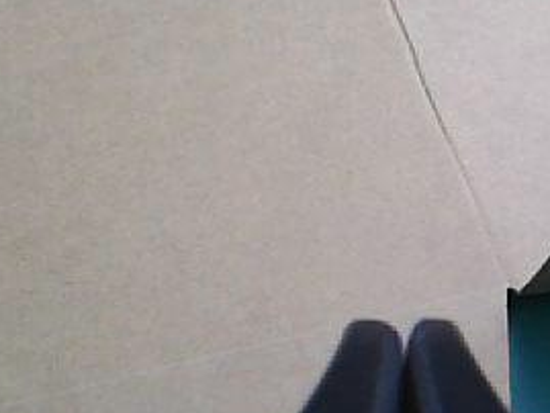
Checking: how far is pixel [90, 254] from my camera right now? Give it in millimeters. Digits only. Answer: 336
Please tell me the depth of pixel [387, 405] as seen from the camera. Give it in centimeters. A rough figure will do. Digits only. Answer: 10
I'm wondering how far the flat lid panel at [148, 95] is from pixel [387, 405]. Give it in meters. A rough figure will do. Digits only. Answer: 0.30
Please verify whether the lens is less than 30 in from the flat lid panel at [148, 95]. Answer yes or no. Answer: Yes.
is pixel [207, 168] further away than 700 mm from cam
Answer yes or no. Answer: No.
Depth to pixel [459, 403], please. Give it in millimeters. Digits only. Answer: 97
